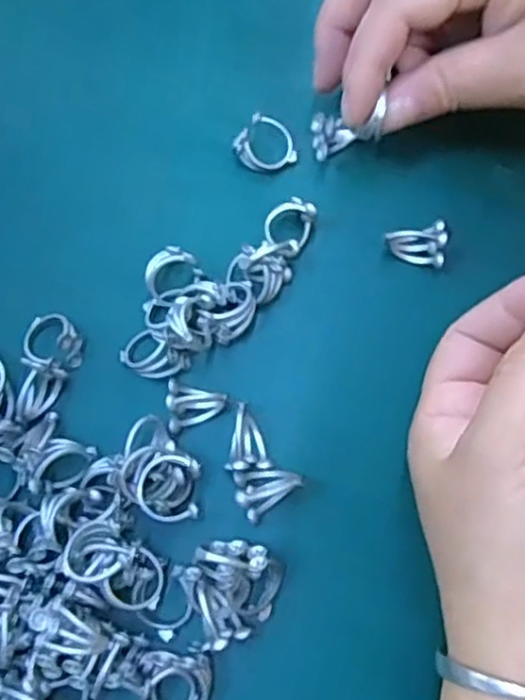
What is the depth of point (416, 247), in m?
0.270
